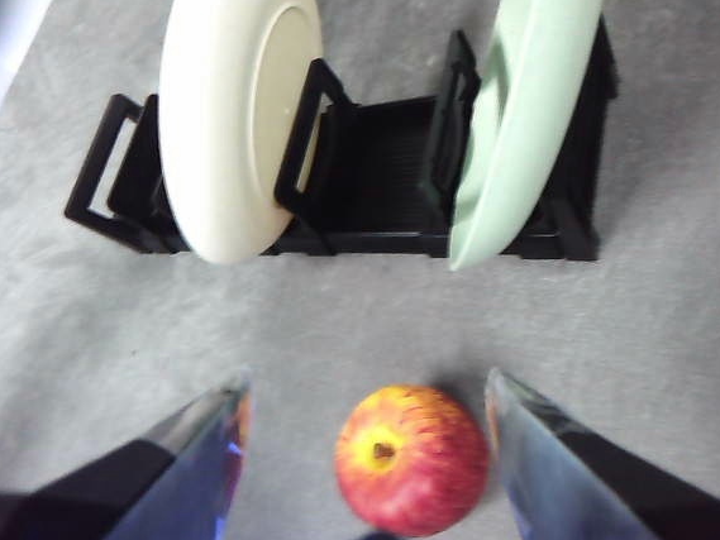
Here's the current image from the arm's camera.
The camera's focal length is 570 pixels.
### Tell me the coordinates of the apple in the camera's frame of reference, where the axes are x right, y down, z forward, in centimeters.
(1.7, 8.3, 25.9)

